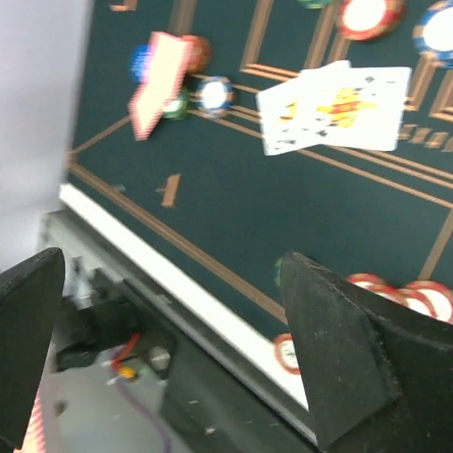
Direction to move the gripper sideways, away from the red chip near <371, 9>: left.
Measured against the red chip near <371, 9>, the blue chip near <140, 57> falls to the left in the image.
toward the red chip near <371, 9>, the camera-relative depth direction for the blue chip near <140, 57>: closer
